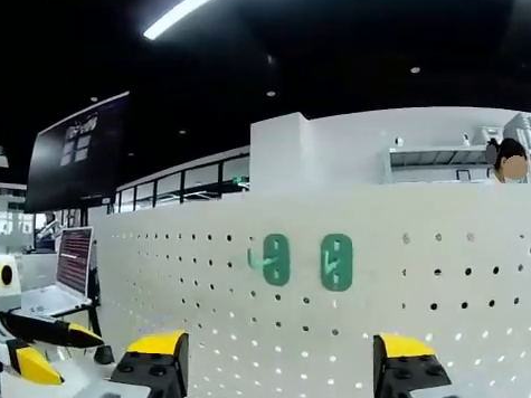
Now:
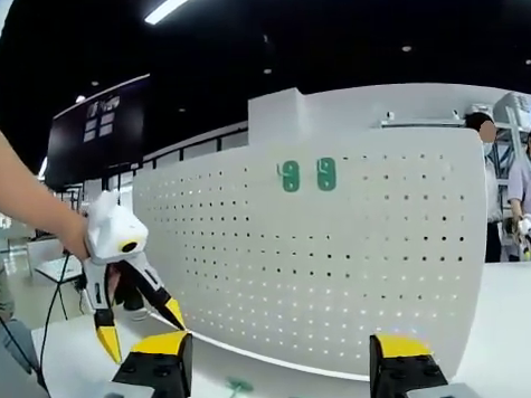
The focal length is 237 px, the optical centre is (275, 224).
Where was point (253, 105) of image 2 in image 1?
[255, 130]
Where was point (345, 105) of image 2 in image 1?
[351, 131]
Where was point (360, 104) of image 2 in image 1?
[366, 130]
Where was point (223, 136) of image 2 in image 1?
[224, 161]
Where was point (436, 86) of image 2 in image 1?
[444, 110]
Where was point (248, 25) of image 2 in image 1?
[252, 44]
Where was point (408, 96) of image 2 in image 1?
[416, 121]
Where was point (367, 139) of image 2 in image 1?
[412, 203]
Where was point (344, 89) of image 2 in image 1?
[350, 114]
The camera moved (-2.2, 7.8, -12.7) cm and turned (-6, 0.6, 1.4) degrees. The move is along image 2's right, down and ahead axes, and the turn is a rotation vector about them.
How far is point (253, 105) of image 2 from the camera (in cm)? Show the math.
Same point in image 1: (255, 130)
Lens distortion: too large to triangulate
Estimated depth ≈ 298.4 cm
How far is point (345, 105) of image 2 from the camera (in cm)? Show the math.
Same point in image 1: (351, 131)
Lens distortion: too large to triangulate
Estimated depth ≈ 257.0 cm
